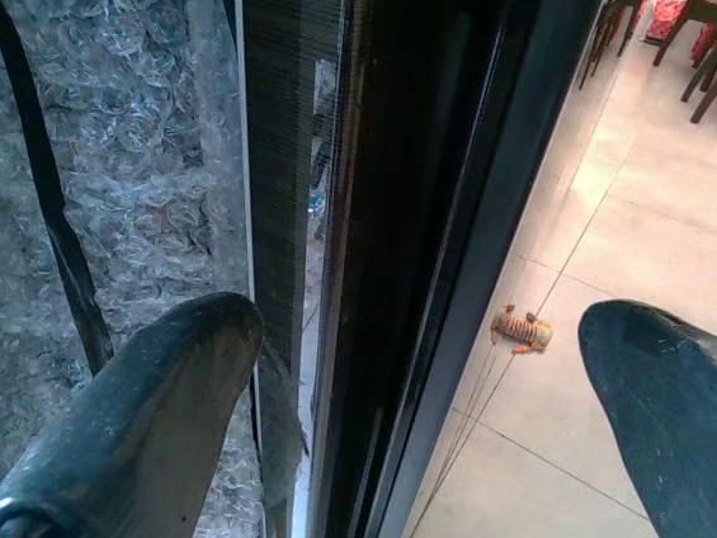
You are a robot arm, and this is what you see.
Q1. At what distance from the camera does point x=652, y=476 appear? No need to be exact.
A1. 3 in

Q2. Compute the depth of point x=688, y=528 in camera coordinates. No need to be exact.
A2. 3 in

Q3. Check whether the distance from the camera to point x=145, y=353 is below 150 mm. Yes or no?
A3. yes

